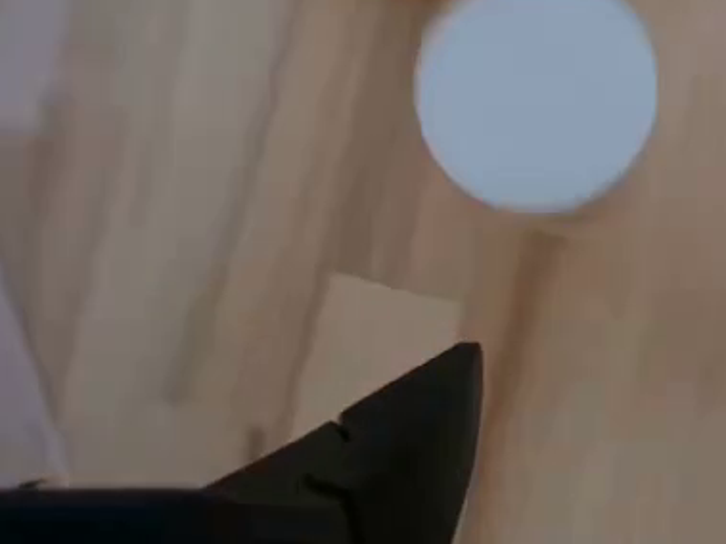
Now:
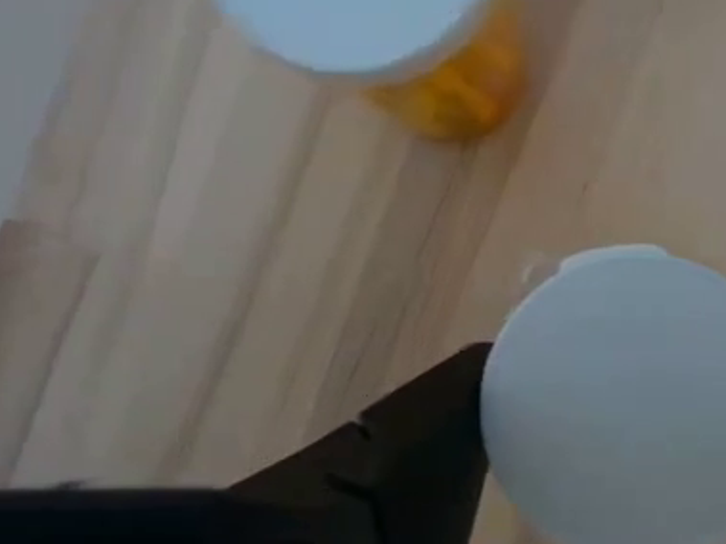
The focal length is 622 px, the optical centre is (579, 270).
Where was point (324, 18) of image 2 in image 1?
out of view
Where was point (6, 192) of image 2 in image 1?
[43, 74]
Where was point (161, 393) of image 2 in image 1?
[195, 228]
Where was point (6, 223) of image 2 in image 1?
[47, 100]
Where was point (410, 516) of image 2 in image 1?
on the gripper
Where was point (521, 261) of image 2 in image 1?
hidden
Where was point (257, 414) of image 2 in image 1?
[278, 235]
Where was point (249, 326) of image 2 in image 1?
[263, 160]
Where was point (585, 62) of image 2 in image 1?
out of view
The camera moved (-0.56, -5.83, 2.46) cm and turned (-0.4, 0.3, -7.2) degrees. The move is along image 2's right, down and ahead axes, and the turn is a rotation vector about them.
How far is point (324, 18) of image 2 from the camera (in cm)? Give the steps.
Same point in image 1: out of view, so can't triangulate
Depth by eye: about 8.3 cm
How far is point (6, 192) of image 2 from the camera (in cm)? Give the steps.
Same point in image 1: (43, 74)
Lens distortion: too large to triangulate
Depth by eye: about 15.3 cm
